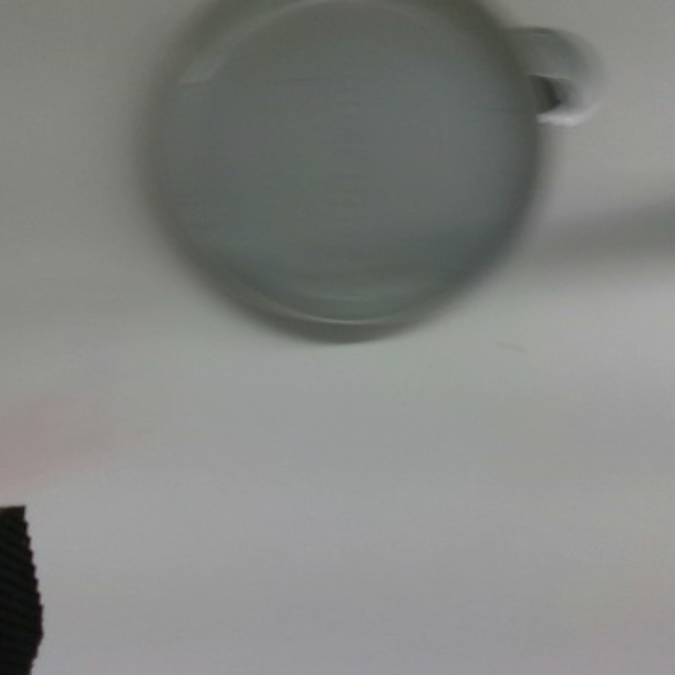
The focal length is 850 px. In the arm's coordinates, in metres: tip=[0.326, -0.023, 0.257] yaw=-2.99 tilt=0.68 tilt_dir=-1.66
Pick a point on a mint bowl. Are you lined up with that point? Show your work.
Mint bowl: pixel (344, 160)
Going straight down, the gripper lands at: (257, 598)
Gap right in the image ≈ 0.034 m
Gap up in the image ≈ 0.201 m
Image right, in the arm's axes = (cos(yaw), sin(yaw)) = (cos(-2.99), sin(-2.99)) = (-0.989, -0.151)
Image up, in the arm's axes = (-sin(yaw), cos(yaw)) = (0.151, -0.989)
Move = gap right · image right + gap up · image up = 0.034 · (-0.989, -0.151) + 0.201 · (0.151, -0.989) = (-0.003, -0.204) m
Goal = tip + move = (0.326, -0.023) + (-0.003, -0.204) = (0.323, -0.227) m
Length of the move = √((-0.003)² + (-0.204)²) = 0.204 m
Lined up (within 0.02 m)? 0.204 ≥ 0.02, so no
